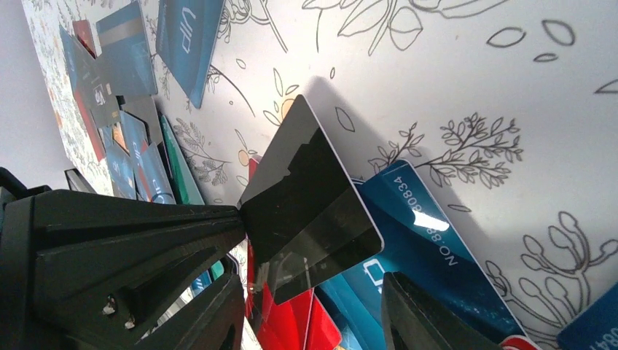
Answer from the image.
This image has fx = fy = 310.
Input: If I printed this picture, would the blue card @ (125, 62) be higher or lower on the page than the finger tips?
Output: higher
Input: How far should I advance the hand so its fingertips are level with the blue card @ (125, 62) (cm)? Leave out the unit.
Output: 15.6
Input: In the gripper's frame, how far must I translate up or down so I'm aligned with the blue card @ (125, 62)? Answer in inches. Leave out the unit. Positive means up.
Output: 2.0
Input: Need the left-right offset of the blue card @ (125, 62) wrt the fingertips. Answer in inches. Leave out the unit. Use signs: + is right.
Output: -5.3
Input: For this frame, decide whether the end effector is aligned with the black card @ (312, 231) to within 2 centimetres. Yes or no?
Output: yes
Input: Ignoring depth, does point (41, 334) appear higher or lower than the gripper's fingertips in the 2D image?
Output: lower
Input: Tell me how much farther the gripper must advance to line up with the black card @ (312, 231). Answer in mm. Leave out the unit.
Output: 21
